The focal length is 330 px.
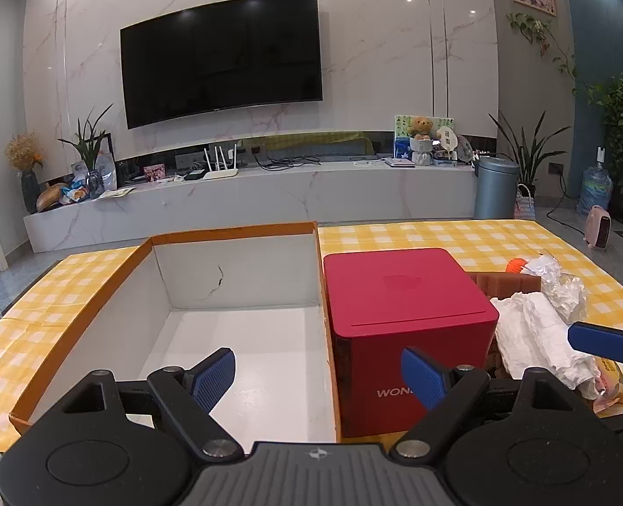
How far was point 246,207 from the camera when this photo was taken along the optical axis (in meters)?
1.832

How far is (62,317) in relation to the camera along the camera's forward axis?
0.416 metres

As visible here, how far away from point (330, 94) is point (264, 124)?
0.434 m

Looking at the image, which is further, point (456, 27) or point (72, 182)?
point (72, 182)

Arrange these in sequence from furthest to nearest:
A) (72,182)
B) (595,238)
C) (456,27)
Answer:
(72,182) > (456,27) > (595,238)

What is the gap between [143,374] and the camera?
1.007ft

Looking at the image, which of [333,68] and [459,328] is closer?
[459,328]

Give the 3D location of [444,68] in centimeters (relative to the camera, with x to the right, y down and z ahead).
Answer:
(82.6, -117.8, 171.9)

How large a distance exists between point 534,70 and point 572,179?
0.958 meters

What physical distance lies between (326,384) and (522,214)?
194.3 cm

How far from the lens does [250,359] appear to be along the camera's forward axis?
33.2 centimetres

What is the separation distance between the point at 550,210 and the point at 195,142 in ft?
8.514

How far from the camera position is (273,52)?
159.4cm

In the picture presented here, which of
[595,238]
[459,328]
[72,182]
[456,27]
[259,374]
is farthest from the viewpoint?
[72,182]

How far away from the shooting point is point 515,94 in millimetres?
1780

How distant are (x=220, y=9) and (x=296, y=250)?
1830 mm

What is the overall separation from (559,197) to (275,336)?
275.6 cm

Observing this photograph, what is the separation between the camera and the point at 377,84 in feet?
5.826

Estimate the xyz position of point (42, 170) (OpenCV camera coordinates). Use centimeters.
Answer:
(-208.8, -68.4, 186.0)

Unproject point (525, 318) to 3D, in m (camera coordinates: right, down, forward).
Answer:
(0.195, 0.057, 0.249)

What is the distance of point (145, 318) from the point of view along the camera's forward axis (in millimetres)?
342

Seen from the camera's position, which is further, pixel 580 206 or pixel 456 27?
pixel 580 206

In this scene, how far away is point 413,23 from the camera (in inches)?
62.69
